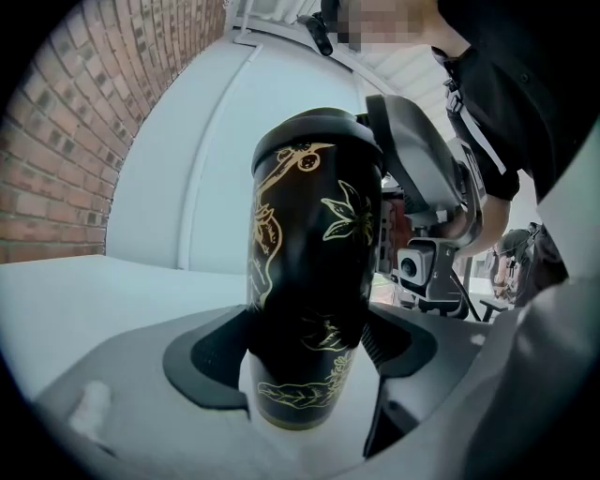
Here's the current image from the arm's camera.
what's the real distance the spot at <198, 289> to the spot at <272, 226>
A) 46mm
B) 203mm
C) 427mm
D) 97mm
C)
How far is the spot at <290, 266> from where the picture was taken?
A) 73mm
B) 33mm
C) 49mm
A)
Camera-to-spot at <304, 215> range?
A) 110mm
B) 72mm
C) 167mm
B)
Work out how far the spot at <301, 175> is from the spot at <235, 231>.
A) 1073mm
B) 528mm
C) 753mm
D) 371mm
B)
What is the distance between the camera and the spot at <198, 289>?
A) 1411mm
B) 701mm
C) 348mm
C)
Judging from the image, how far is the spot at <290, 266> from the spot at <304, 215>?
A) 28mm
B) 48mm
A)
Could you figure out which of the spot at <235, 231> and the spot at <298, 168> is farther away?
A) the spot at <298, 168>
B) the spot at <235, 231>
B)
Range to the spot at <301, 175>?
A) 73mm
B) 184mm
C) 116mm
A)
